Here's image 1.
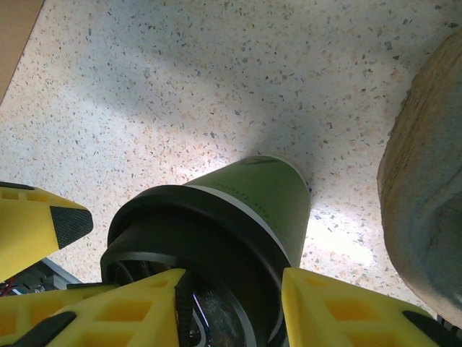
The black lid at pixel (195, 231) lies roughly two centimetres from the fingertips.
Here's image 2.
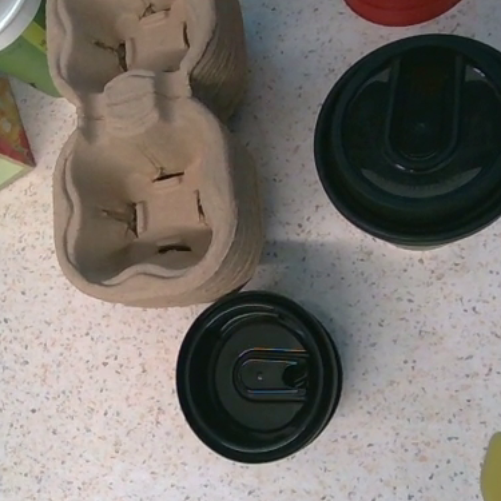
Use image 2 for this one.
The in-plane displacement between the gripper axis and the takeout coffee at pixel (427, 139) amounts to eight centimetres right and three centimetres up.
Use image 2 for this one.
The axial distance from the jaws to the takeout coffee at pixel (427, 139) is fourteen centimetres.
